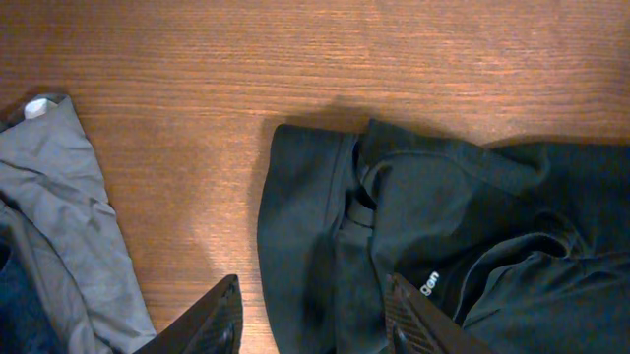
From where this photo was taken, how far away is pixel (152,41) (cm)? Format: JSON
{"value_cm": 26.3}
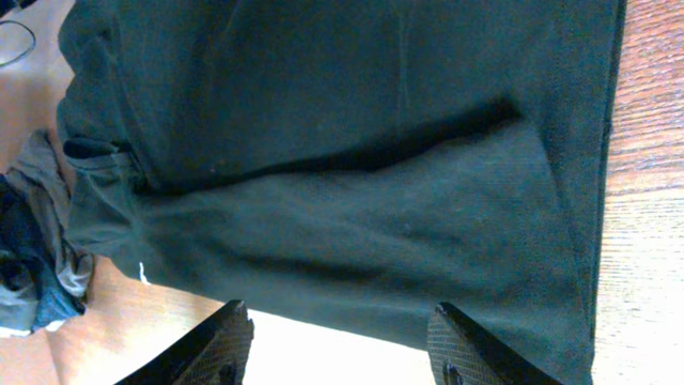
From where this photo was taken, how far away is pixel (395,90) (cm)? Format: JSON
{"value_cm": 20.8}
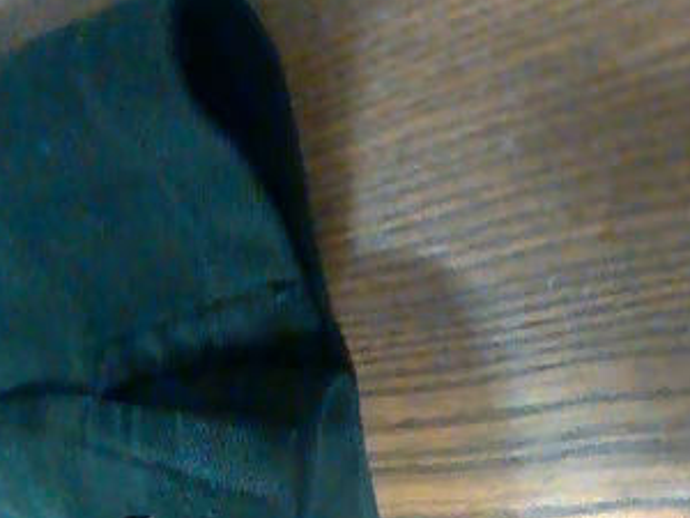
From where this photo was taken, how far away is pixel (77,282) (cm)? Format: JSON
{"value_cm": 15.5}
